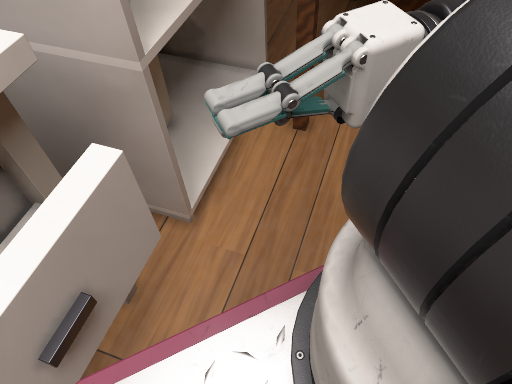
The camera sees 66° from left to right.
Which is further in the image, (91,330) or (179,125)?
(179,125)

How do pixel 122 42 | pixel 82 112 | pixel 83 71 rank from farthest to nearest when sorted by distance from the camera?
pixel 82 112, pixel 83 71, pixel 122 42

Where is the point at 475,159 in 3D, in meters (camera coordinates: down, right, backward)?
(-0.007, 0.047, -0.085)

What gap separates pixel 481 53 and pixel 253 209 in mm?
1159

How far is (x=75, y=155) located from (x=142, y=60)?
0.49 metres

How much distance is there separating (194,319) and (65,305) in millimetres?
633

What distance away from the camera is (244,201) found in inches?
49.70

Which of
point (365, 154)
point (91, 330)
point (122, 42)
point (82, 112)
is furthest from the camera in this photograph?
point (82, 112)

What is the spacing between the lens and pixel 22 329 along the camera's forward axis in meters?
0.39

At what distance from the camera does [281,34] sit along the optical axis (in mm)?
1831

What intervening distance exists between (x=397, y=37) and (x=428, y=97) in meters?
0.21

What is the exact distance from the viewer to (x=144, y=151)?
100.1 cm

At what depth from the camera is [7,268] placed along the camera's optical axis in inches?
15.15

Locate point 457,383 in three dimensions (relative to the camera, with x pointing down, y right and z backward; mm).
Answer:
(60, 63, -124)

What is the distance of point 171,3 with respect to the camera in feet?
2.94

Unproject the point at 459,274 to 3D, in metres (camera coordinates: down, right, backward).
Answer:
(0.019, 0.047, -0.091)

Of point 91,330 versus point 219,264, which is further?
point 219,264

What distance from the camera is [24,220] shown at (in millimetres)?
690

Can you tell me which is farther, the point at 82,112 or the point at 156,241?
the point at 82,112

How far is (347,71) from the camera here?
11.82 inches

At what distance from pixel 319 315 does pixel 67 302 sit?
0.36m

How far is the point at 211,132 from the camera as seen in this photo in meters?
1.40

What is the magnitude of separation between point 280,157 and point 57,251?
102.0 centimetres
